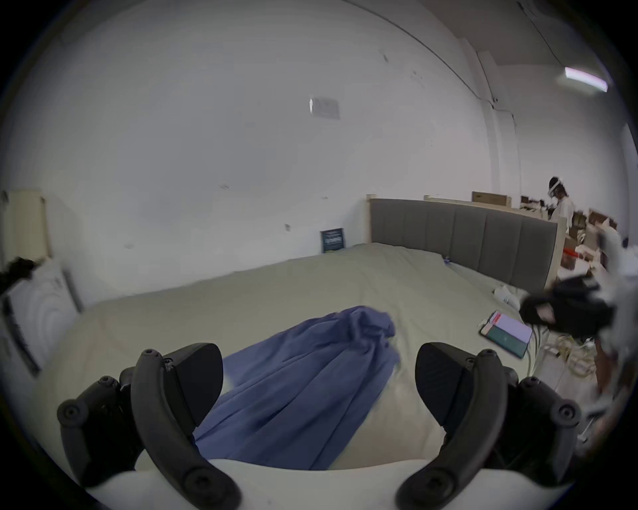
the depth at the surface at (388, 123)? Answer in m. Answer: 1.260
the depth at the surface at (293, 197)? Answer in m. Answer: 1.104
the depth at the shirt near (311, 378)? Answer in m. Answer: 0.328
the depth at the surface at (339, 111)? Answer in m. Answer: 1.068
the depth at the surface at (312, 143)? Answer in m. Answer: 1.061
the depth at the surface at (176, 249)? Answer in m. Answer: 0.857
